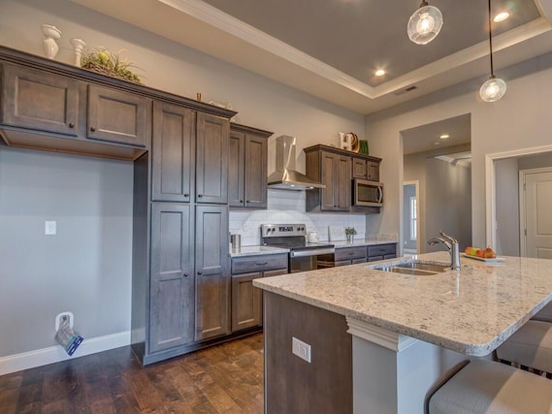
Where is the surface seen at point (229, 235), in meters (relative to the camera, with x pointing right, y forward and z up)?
(-0.52, 3.33, -0.32)

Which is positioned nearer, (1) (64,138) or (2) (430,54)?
(1) (64,138)

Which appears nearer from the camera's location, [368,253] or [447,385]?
[447,385]

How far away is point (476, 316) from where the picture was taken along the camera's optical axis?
0.95 m

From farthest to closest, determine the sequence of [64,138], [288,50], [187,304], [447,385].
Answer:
[288,50], [187,304], [64,138], [447,385]

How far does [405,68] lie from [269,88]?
75.4 inches

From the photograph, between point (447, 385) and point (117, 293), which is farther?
point (117, 293)

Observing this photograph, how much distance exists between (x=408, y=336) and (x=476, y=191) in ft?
12.5

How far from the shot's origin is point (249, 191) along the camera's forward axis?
11.5ft

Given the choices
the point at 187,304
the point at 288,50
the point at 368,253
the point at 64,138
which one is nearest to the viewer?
the point at 64,138

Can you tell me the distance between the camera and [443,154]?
652cm

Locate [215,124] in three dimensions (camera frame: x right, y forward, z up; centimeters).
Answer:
(-61, 301, 84)

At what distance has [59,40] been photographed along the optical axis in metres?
2.62

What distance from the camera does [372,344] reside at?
101cm

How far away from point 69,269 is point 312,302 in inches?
95.9

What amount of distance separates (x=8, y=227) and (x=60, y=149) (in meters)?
0.73

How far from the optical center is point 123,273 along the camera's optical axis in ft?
9.54

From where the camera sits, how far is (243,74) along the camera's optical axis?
3.83m

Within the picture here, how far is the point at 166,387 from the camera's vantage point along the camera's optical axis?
220 centimetres

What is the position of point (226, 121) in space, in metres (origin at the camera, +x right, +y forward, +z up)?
(-0.51, 3.08, 0.89)

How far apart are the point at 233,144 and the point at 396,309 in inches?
108

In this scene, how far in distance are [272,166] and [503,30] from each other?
10.0 ft

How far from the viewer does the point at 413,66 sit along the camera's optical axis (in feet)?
12.9
